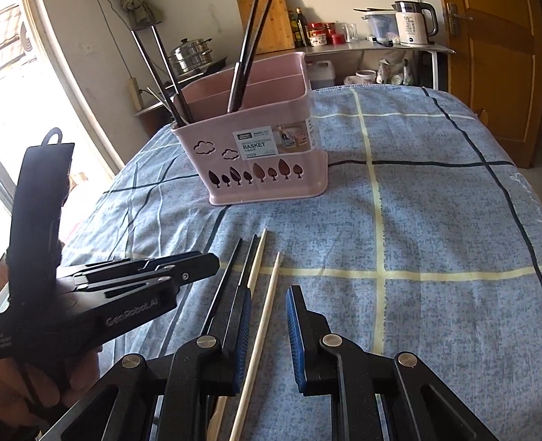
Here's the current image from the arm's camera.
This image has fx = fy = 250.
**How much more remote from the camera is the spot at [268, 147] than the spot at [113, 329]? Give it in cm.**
14.1

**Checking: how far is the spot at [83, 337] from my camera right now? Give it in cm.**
7.9

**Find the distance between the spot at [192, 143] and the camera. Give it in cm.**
24.6

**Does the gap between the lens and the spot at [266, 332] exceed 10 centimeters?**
yes

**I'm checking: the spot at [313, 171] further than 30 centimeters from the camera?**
no

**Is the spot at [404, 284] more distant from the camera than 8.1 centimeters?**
yes

